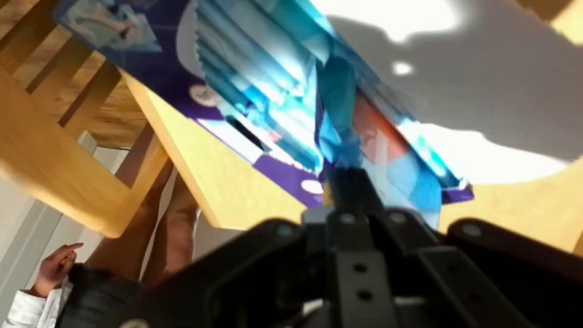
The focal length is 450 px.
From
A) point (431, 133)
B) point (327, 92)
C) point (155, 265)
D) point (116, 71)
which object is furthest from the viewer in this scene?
point (155, 265)

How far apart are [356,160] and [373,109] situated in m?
0.032

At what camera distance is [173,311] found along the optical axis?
0.090 meters

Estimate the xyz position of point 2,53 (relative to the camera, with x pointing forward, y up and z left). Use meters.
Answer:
(0.355, 0.091, 0.240)

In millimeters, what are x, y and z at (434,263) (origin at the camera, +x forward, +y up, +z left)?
(102, -22, -31)

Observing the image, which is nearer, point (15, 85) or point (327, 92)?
point (327, 92)

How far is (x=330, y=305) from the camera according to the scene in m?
0.091

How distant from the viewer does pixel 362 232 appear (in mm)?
121

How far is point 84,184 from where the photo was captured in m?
0.447

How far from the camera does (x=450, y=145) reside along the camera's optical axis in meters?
0.198

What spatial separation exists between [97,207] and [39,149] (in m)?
0.090

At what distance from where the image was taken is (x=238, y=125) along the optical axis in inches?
8.52

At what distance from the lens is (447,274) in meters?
0.098

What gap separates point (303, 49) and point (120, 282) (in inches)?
42.45

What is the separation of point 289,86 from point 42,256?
6.835 feet

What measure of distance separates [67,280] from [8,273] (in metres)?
0.983

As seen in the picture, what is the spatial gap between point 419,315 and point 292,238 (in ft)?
0.118

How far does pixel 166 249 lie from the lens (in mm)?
1237

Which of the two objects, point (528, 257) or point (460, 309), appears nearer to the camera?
point (460, 309)

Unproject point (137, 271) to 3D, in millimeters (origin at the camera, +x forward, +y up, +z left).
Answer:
(1184, -285, 410)

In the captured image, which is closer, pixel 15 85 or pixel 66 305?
pixel 15 85

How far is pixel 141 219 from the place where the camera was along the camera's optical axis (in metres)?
1.292

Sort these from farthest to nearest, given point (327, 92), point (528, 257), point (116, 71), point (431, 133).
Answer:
point (116, 71), point (431, 133), point (327, 92), point (528, 257)
